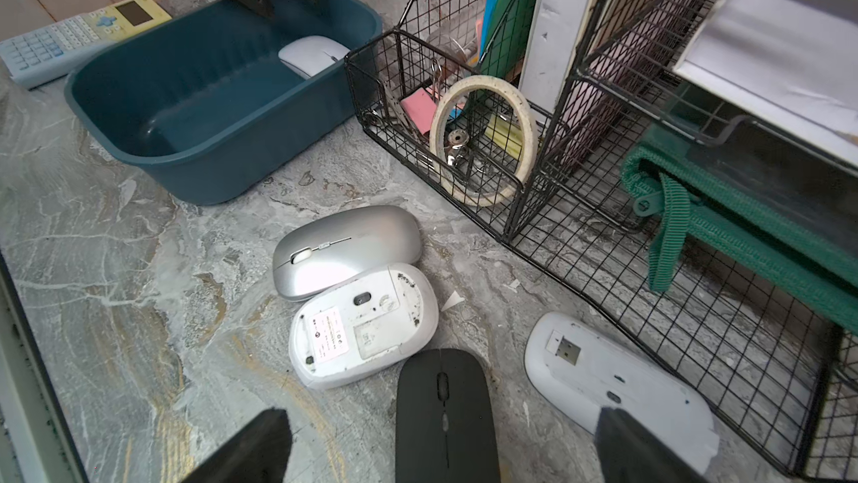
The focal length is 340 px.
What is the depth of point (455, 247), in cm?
28.0
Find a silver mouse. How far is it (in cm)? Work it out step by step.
Pixel: (347, 249)
Edges: (273, 273), (417, 223)
Apparent span = √((417 − 273)² + (273 − 223)²) = 152 px
True span ≈ 11.2 cm
Distance = focal length × true span / apparent span = 340 × 11.2 / 152 = 25.1 cm
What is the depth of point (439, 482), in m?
0.182
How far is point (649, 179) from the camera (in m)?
0.190
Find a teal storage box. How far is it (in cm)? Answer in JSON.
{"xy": [201, 155], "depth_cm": 24.4}
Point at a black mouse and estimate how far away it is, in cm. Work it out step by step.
Pixel: (446, 460)
Edges: (395, 445), (496, 443)
Apparent span = √((496 − 395)² + (445 − 443)²) = 101 px
True span ≈ 5.7 cm
Distance = focal length × true span / apparent span = 340 × 5.7 / 101 = 19.2 cm
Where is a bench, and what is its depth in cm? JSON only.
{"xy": [138, 302], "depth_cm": 25.0}
